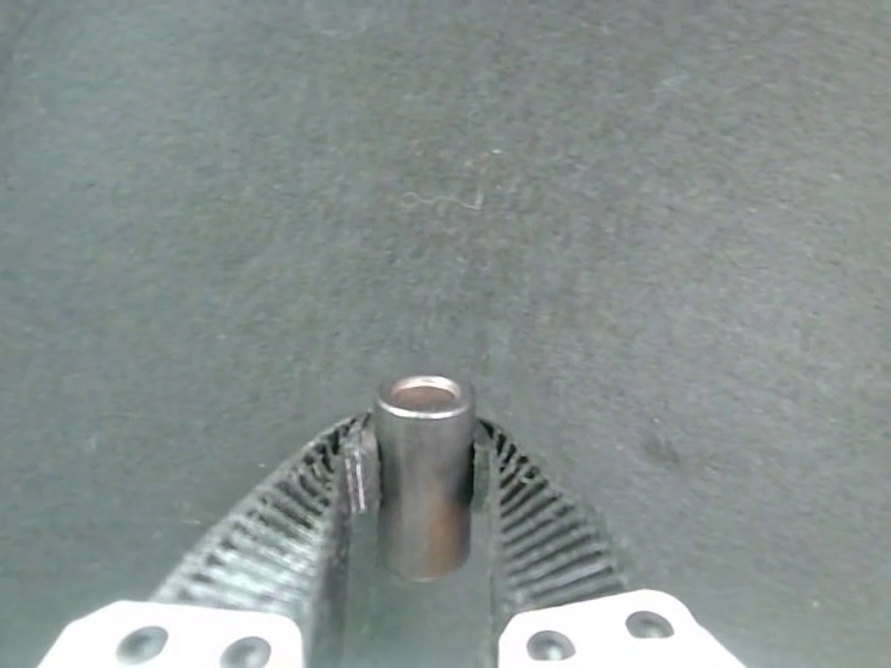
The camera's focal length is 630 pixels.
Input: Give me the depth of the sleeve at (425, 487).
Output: Around 12.0 centimeters
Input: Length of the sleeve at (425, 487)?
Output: Around 3.9 centimeters
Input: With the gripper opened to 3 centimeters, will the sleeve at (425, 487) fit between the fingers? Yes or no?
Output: Yes
